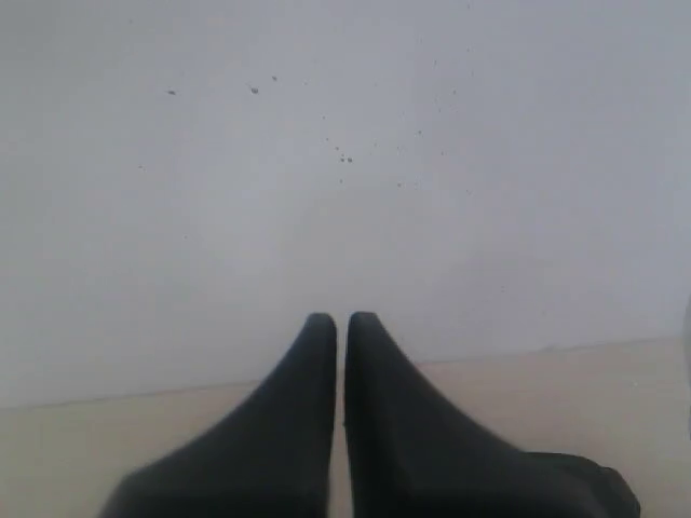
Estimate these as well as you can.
estimated 3D distance, the surface at (x=625, y=410) to the plain white wall @ (x=323, y=161) (millimeters)	490
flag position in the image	can't see any flag
the surface at (x=417, y=105) depth from viewpoint (millimeters)	599
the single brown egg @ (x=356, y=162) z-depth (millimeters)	not found
the surface at (x=547, y=173) observed depth (millimeters)	668
